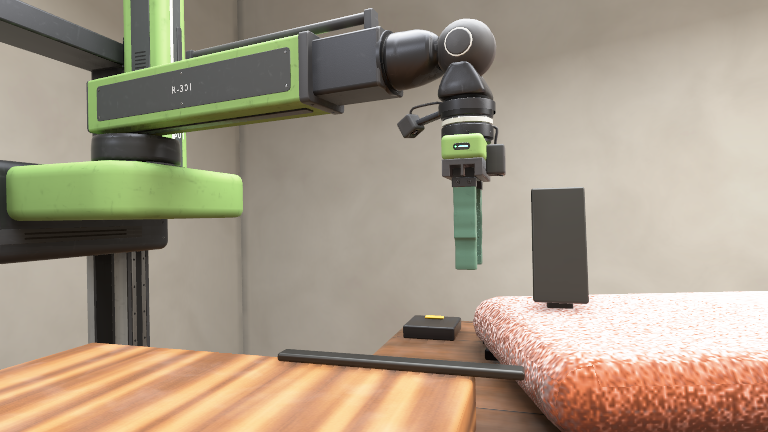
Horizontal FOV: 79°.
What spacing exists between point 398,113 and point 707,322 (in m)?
2.043

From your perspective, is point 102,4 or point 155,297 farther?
point 155,297

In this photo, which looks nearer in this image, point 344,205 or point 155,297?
point 155,297

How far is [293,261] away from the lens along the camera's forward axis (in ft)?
8.473

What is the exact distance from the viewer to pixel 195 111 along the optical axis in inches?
28.15

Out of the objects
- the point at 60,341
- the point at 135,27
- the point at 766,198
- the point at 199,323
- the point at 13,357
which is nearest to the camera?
the point at 135,27

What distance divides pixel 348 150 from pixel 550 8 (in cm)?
118.5

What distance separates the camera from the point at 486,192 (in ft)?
7.472

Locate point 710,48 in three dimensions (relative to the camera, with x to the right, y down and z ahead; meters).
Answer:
(1.393, -0.715, 2.002)

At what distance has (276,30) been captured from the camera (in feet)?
8.559

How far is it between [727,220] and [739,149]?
302 mm

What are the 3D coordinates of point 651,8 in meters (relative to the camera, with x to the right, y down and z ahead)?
(1.179, -0.914, 2.067)

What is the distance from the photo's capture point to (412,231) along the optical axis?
238.6cm

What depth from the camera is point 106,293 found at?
1032mm

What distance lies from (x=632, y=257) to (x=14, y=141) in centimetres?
240.3

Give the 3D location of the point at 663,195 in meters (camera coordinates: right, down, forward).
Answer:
(1.225, -0.090, 2.056)

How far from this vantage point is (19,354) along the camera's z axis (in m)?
1.504

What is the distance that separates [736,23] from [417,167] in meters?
1.485

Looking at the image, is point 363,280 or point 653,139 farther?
point 363,280

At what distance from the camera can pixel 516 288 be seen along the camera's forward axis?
7.342 feet

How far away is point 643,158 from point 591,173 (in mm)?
221

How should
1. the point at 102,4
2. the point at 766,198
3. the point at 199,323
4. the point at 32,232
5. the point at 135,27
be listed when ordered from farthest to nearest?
the point at 199,323, the point at 766,198, the point at 102,4, the point at 135,27, the point at 32,232

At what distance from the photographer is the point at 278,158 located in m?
2.608
